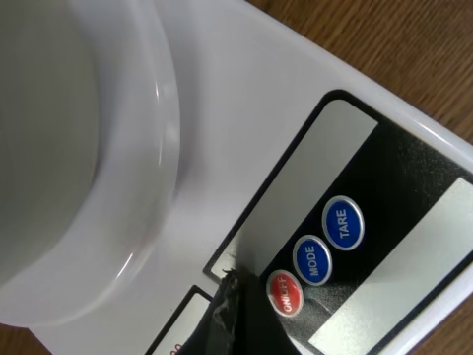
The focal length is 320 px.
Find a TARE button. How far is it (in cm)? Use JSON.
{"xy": [342, 217], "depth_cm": 8.8}
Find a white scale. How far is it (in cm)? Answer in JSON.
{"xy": [301, 136], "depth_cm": 8.6}
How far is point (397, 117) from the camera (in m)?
0.079
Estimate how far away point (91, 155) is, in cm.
8.7
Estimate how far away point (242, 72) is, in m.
0.089
